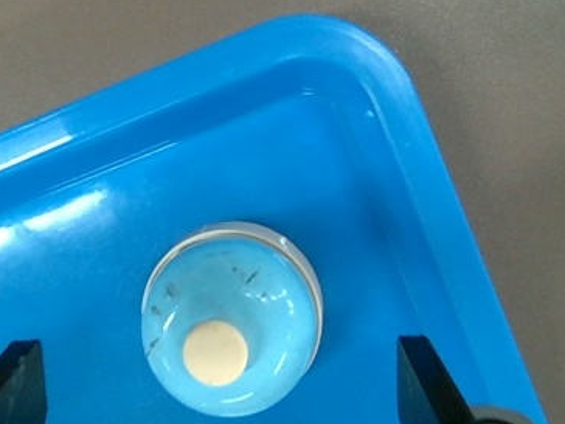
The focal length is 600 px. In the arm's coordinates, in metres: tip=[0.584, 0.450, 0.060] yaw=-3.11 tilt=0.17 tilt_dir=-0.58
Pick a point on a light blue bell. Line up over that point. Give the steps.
Light blue bell: at (230, 320)
Going straight down, the gripper lands at: (230, 327)
Gap right in the picture ≈ -0.001 m
Gap up in the picture ≈ 0.001 m
Picture right, in the arm's axes = (cos(yaw), sin(yaw)) = (cos(-3.11), sin(-3.11)) = (-1.000, -0.032)
Picture up, in the arm's axes = (-sin(yaw), cos(yaw)) = (0.032, -1.000)
Move = gap right × picture right + gap up × picture up = -0.001 × (-1.000, -0.032) + 0.001 × (0.032, -1.000) = (0.001, -0.001) m
Goal = tip + move = (0.584, 0.450) + (0.001, -0.001) = (0.585, 0.449) m
Distance to move = √(0.001² + (-0.001)²) = 0.001 m
Lined up before the move (within 0.02 m)? 0.001 < 0.02, so yes
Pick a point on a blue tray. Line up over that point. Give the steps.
Blue tray: at (410, 112)
Going straight down, the gripper lands at: (230, 327)
Gap right in the picture ≈ 0.054 m
Gap up in the picture ≈ 0.064 m
Picture right, in the arm's axes = (cos(yaw), sin(yaw)) = (cos(-3.11), sin(-3.11)) = (-1.000, -0.032)
Picture up, in the arm's axes = (-sin(yaw), cos(yaw)) = (0.032, -1.000)
Move = gap right × picture right + gap up × picture up = 0.054 × (-1.000, -0.032) + 0.064 × (0.032, -1.000) = (-0.052, -0.066) m
Goal = tip + move = (0.584, 0.450) + (-0.052, -0.066) = (0.532, 0.384) m
Distance to move = √((-0.052)² + (-0.066)²) = 0.084 m
Lined up before the move (within 0.02 m)? 0.084 ≥ 0.02, so no
